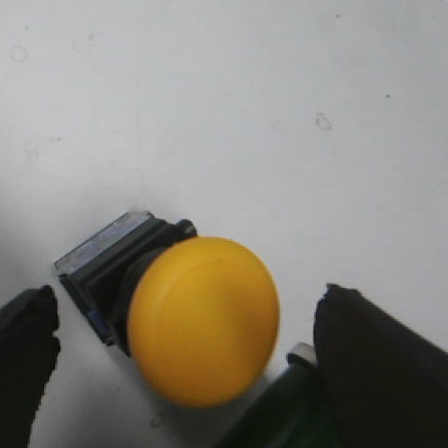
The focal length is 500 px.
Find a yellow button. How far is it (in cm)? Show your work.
Position in the image: (203, 311)
Opposite edges: (203, 238), (203, 406)
Apparent size = 406 - 238 = 168 px
Actual size: about 3.8 cm
Depth = focal length * actual size / apparent size = 500 * 3.8 / 168 = 11.3 cm
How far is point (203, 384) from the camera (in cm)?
11.3
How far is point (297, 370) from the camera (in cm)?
14.6
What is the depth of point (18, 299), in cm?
11.0
